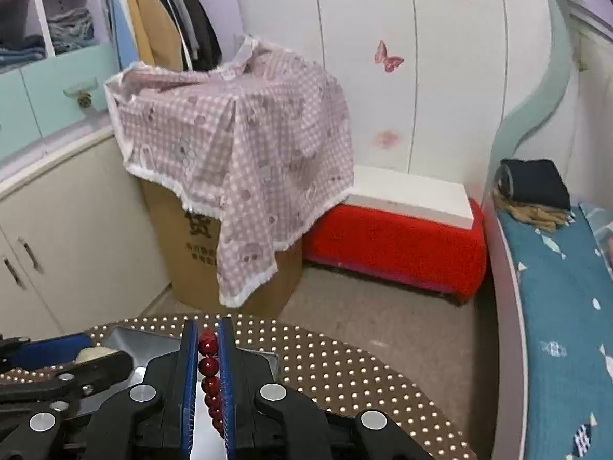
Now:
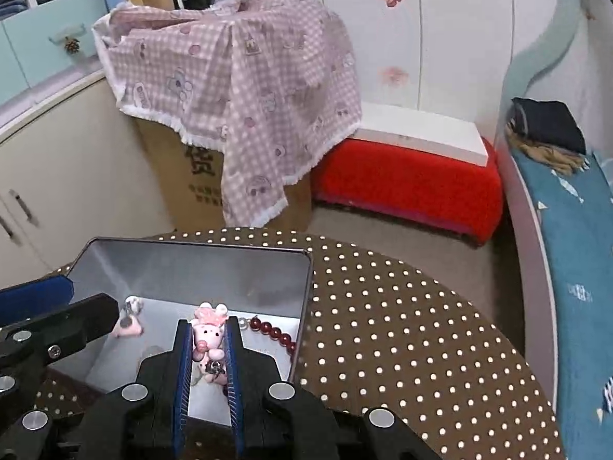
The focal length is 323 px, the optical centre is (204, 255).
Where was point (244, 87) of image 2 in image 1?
[244, 161]
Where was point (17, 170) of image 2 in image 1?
[27, 219]
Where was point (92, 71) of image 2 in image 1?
[101, 126]
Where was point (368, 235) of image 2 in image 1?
[353, 295]
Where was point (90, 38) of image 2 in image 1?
[102, 93]
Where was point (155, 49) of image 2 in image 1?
[162, 114]
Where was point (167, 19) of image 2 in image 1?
[176, 81]
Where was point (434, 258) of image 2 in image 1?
[416, 316]
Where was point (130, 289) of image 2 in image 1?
[140, 362]
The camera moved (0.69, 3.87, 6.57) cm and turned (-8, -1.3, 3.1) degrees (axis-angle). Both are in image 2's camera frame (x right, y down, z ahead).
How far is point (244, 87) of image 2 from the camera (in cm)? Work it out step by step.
In image 1: (244, 161)
Lens distortion: too large to triangulate
Depth ≈ 63.6 cm
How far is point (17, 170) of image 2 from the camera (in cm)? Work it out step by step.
In image 1: (27, 219)
Lens distortion: too large to triangulate
Depth ≈ 70.9 cm
